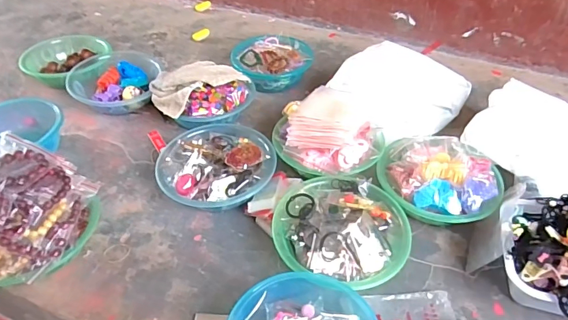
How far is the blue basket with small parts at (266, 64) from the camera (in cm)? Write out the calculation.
Edges: (229, 60), (313, 60)
Physical size ≈ 23.8 cm
Size in the image = 313 - 229 = 84 px
Focal length ≈ 440 px
Distance = focal length * physical size / size in the image = 440 * 23.8 / 84 = 124.7 cm
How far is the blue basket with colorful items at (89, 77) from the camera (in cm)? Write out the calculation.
Edges: (67, 74), (160, 73)
Physical size ≈ 24.3 cm
Size in the image = sqrt((160 - 67)^2 + (74 - 73)^2) = 93 px
Distance = focal length * physical size / size in the image = 440 * 24.3 / 93 = 115.0 cm
